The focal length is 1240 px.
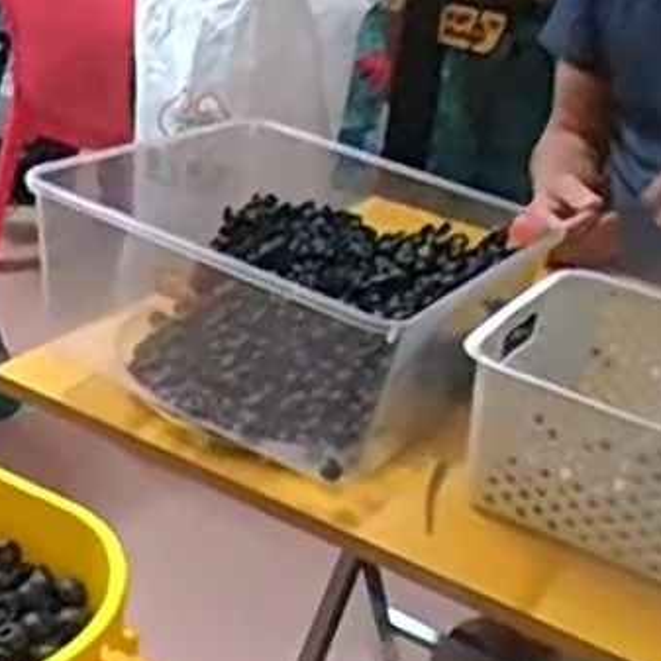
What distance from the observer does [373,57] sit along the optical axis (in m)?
1.805

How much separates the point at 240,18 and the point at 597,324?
69.2 cm

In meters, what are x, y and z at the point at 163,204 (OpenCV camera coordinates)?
(-0.219, -0.164, 1.619)

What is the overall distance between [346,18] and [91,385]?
825mm

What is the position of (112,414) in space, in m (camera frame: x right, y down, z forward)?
(-0.153, 0.059, 0.864)

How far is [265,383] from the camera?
0.895m

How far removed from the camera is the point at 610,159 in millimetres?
1394

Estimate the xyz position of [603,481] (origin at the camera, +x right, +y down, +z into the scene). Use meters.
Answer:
(0.167, 0.093, 0.766)

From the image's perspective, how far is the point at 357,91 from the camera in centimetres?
180.4

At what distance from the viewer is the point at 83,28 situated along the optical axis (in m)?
2.036

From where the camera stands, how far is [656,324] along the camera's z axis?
92.1cm

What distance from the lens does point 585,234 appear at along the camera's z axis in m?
1.238

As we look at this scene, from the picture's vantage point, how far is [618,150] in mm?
1384

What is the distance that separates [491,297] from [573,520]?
1.098 feet

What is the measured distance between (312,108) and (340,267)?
0.608 m

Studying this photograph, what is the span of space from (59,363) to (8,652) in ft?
1.215

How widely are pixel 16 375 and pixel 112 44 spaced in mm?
1240

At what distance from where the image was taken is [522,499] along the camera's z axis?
2.623ft
